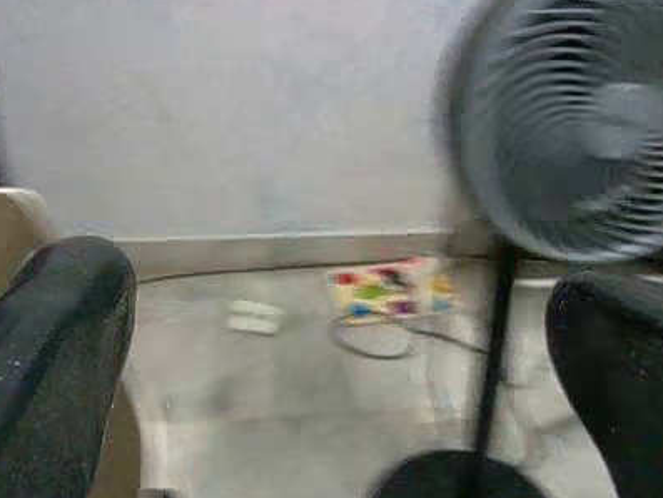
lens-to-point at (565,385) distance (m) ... 0.102
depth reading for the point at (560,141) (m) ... 0.568
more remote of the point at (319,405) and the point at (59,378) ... point at (319,405)
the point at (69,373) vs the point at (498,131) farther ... point at (498,131)
